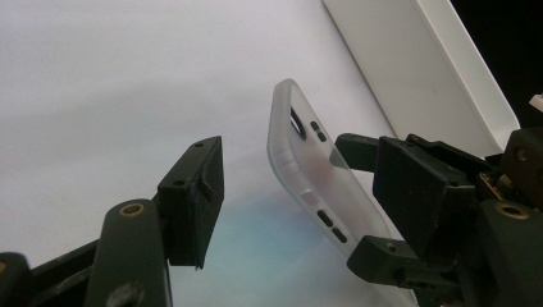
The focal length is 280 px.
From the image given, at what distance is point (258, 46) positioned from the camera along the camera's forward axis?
0.271 m

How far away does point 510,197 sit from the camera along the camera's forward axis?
15.7 centimetres

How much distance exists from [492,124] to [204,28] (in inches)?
13.63

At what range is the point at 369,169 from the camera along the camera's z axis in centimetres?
19.0

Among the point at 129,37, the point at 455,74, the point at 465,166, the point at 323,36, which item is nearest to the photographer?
the point at 465,166

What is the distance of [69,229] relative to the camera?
15.0 cm

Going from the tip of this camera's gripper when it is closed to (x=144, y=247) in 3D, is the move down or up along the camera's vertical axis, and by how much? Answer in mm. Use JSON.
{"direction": "down", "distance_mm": 17}

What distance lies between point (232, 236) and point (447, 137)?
0.823ft

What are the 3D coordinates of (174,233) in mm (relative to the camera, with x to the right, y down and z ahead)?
(-25, 21, 71)

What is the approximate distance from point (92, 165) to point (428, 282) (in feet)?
0.610

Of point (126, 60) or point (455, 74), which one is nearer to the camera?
point (126, 60)

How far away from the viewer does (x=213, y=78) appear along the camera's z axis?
0.232 m

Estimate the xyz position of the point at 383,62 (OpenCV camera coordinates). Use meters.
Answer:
(0.130, -0.107, 0.323)

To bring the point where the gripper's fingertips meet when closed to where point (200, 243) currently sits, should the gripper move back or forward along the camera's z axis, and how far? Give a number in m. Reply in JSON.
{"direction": "back", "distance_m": 0.037}

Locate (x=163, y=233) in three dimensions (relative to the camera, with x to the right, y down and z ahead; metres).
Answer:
(-0.026, 0.019, 0.067)

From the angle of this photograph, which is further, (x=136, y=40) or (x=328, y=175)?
(x=136, y=40)

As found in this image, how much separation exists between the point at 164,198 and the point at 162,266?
2.2 centimetres

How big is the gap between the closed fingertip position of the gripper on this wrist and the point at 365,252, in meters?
0.051

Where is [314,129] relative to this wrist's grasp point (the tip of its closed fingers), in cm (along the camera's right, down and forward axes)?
(1.7, -1.7, 6.2)

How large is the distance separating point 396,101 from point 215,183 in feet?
0.970

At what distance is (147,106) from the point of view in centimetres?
19.5

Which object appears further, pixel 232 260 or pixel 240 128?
pixel 240 128

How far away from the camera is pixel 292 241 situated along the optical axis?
8.78 inches

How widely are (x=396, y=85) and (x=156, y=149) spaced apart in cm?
26.9

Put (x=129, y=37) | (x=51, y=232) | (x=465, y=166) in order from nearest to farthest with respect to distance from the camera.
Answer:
(x=51, y=232) < (x=465, y=166) < (x=129, y=37)

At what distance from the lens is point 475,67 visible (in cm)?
33.4

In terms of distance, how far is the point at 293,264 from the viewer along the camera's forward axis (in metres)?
0.217
